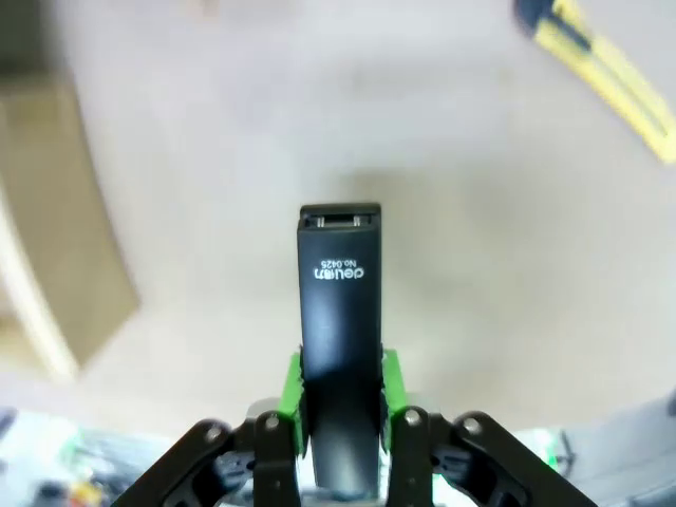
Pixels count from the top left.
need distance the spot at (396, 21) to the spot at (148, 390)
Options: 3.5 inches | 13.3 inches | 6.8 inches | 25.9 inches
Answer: 13.3 inches
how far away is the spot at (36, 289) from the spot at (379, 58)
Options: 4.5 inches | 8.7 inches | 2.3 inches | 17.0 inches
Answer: 8.7 inches
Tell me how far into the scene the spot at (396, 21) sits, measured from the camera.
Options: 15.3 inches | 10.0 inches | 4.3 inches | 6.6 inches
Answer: 6.6 inches
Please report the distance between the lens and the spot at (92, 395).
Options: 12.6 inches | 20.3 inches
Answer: 12.6 inches
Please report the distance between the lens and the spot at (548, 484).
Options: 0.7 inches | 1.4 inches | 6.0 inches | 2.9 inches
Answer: 2.9 inches
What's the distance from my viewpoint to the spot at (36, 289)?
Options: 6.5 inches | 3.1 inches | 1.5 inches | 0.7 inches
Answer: 6.5 inches
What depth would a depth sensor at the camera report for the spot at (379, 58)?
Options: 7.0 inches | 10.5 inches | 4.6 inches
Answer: 7.0 inches
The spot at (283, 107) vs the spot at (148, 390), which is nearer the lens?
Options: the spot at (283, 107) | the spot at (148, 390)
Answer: the spot at (283, 107)
